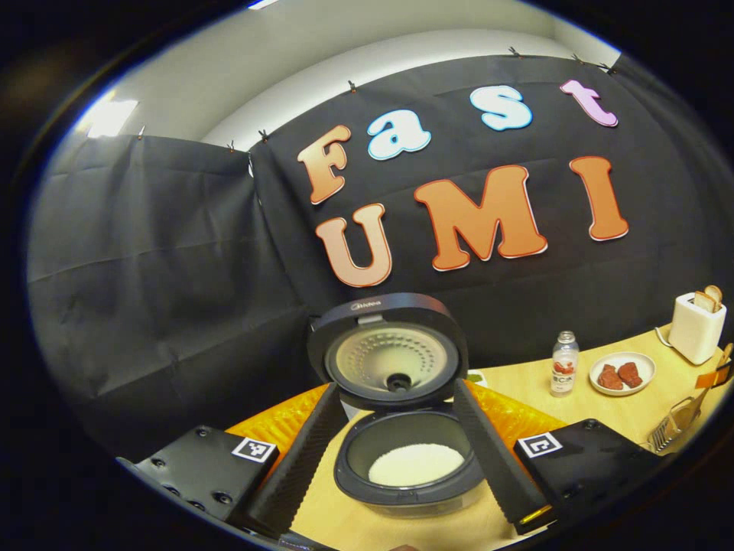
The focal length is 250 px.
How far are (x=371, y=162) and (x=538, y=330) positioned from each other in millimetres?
899

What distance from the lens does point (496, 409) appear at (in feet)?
0.304

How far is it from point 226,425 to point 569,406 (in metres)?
1.059

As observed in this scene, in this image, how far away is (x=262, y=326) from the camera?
0.922m

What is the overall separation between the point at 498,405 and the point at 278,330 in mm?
1009

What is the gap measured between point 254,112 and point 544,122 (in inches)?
66.20

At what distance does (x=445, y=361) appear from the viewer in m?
0.353

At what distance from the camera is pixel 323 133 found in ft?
3.058

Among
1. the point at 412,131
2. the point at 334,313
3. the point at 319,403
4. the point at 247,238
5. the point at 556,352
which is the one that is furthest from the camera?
the point at 247,238

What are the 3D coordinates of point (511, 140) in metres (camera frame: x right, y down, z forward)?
(0.446, -0.495, 0.563)

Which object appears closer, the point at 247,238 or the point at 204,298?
the point at 204,298

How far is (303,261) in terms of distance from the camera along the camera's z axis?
43.54 inches

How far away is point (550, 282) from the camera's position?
59.5 centimetres

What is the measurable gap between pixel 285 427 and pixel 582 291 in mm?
831

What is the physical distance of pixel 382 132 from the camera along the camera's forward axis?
790 mm

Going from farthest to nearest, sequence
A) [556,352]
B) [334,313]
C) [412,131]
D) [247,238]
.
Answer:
[247,238] > [412,131] > [556,352] > [334,313]

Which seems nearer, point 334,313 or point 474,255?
point 334,313

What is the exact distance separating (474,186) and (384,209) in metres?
0.323

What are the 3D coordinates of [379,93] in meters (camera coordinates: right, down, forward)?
(0.028, -0.887, 0.773)

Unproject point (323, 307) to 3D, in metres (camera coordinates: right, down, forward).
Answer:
(-0.208, 0.168, 1.125)

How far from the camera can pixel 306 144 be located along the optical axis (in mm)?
983

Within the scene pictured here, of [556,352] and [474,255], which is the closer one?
[556,352]

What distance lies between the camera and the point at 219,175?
969 mm
